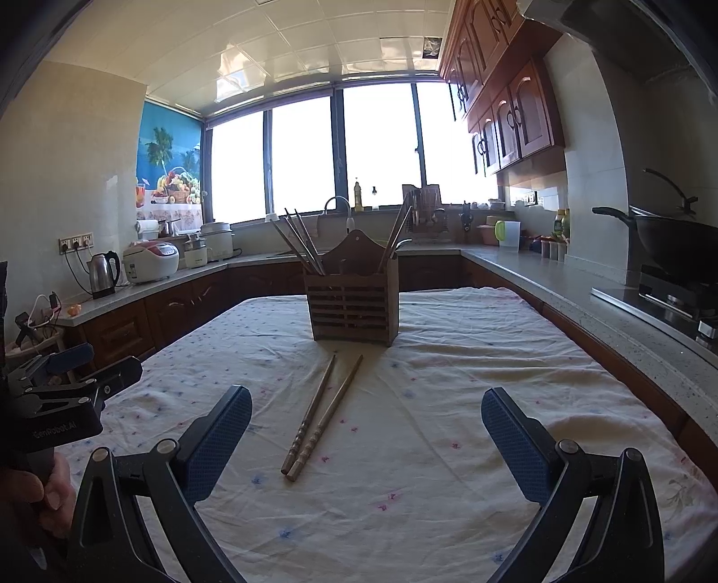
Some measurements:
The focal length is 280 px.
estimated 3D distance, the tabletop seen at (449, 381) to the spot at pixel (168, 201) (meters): 2.42
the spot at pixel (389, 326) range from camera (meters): 0.44
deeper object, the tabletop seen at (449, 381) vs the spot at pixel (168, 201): spot at pixel (168, 201)
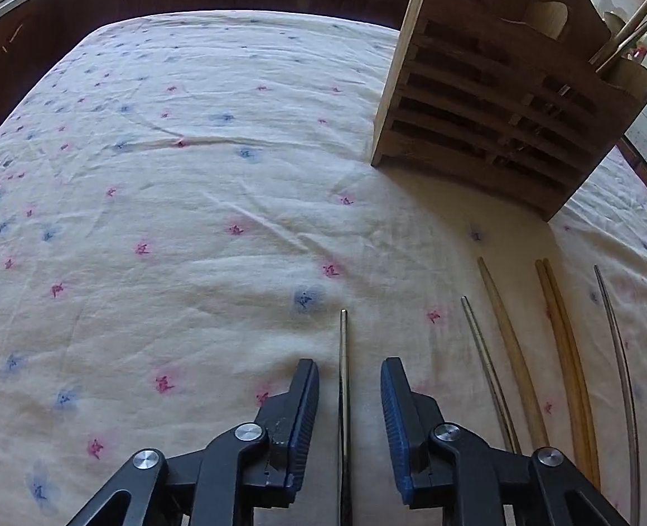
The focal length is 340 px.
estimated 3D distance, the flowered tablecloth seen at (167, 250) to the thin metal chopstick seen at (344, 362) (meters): 0.09
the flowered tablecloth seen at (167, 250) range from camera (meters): 0.15
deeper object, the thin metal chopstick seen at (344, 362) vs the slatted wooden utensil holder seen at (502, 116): slatted wooden utensil holder
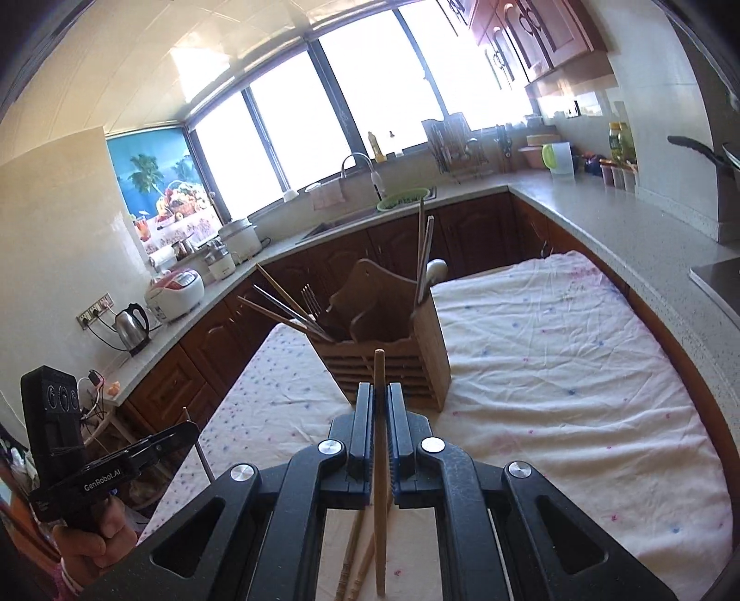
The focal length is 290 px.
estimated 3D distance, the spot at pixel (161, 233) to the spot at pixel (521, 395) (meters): 2.25
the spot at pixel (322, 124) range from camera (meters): 1.72
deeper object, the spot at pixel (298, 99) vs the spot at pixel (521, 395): spot at pixel (298, 99)
